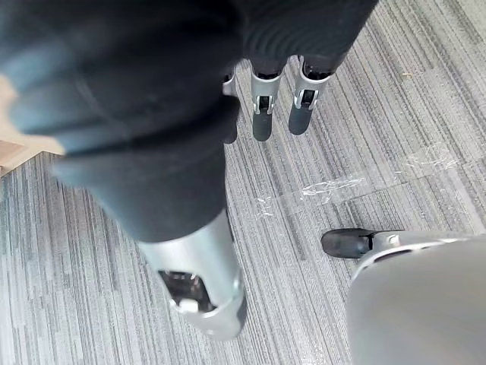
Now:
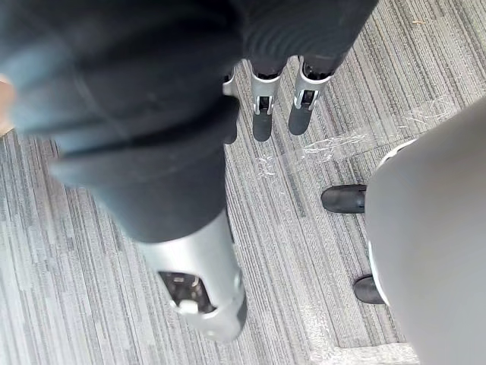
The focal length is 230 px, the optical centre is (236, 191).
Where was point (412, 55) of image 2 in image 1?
[404, 105]
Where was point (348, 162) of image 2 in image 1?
[347, 205]
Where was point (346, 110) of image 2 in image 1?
[342, 155]
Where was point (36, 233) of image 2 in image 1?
[34, 268]
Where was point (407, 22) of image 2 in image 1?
[397, 74]
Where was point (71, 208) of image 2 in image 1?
[71, 244]
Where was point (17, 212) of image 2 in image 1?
[18, 246]
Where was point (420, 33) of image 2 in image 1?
[410, 84]
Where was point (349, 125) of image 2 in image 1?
[346, 169]
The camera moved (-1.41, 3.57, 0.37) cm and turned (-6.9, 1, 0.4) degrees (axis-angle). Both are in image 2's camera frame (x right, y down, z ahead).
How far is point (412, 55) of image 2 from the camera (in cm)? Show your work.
Same point in image 1: (404, 105)
Lens distortion: small
Corrected for the turn = (404, 105) rotated by (6.9, -1, -0.4) degrees = (406, 72)
Shift in y = 72 - 55 = 17 px
Pixels from centre = 72 - 191 = -119 px
Depth = (focal length * move down - pixels from centre * move ahead) / shift = (230 * 3.57 - (-119) * 0.37) / 17 = (821.1 - (-44.03)) / 17 = 865.13 / 17 = 50.9 cm
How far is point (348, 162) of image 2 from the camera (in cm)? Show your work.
Same point in image 1: (347, 205)
Lens distortion: small
Corrected for the turn = (347, 205) rotated by (6.9, -1, -0.4) degrees = (342, 177)
Shift in y = 177 - 162 = 15 px
Pixels from centre = 177 - 191 = -14 px
Depth = (focal length * move down - pixels from centre * move ahead) / shift = (230 * 3.57 - (-14) * 0.37) / 15 = (821.1 - (-5.18)) / 15 = 826.28 / 15 = 55.1 cm
